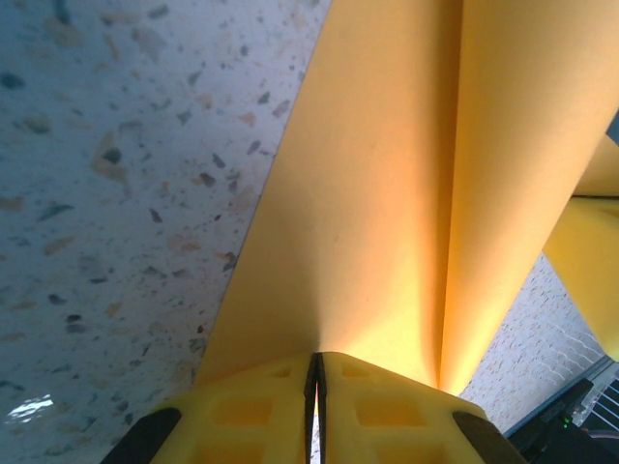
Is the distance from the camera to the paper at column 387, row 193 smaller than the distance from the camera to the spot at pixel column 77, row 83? no
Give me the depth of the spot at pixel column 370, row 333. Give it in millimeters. Roughly 102 mm from the viewpoint.
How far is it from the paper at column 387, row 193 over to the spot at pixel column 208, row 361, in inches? Approximately 1.9 in.
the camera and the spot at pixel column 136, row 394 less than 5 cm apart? no
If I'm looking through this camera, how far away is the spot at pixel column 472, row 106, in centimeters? The camera is 7.1 cm from the spot at pixel column 472, row 106.
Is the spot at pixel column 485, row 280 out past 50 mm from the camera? yes
